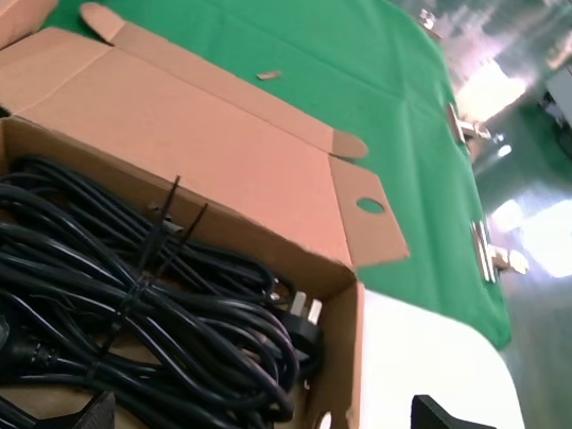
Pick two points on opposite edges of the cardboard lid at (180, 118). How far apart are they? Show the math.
Actual size ≈ 32.1 cm
Edges: (17, 43), (395, 218)
Size in pixels = √((395 - 17)² + (218 - 43)²) = 417 px
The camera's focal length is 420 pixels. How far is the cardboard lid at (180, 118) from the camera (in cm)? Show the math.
Distance from the camera = focal length × actual size / size in pixels = 420 × 32.1 / 417 = 32.3 cm
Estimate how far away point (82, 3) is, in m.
0.394
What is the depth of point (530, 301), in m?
1.820
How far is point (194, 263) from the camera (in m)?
0.261
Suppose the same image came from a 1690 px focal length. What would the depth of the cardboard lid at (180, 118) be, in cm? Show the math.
Distance from the camera = focal length × actual size / size in pixels = 1690 × 32.1 / 417 = 130.1 cm
